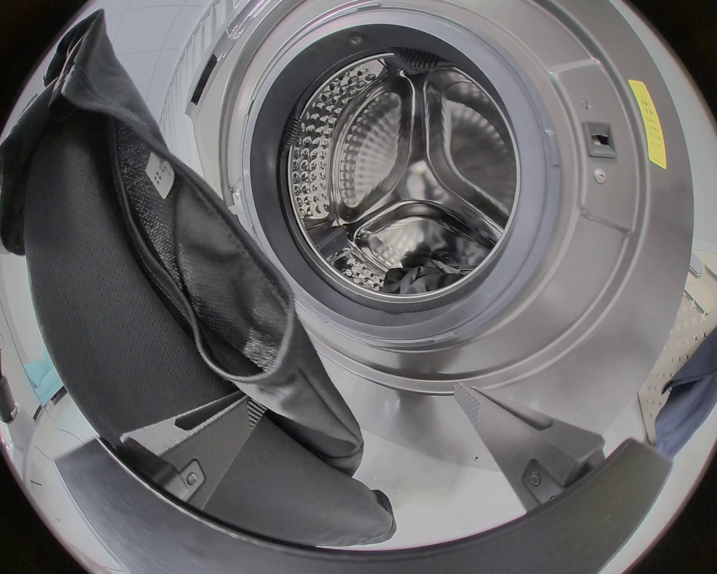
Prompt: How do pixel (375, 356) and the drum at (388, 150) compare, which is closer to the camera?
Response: Pixel (375, 356)

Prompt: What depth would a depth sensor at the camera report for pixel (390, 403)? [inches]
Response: 10.5 inches

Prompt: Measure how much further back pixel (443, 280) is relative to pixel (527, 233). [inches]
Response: 9.1 inches

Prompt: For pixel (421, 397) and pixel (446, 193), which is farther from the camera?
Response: Pixel (446, 193)

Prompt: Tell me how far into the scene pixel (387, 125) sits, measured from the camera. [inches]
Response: 13.6 inches

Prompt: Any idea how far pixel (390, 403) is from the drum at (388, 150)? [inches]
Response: 19.2 inches

